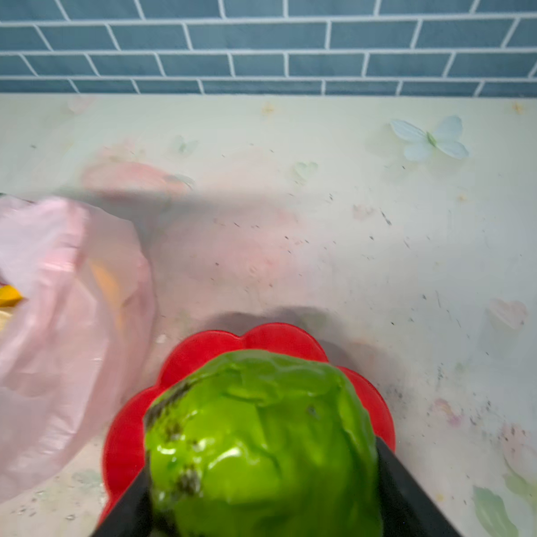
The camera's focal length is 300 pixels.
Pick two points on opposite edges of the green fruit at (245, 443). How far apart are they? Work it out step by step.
Physical span ≈ 6.0 cm
Opposite edges: (144, 443), (374, 443)
Apparent span = 374 - 144 = 230 px
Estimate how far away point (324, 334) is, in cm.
33.9
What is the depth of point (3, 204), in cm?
23.9
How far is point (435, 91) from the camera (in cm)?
50.0
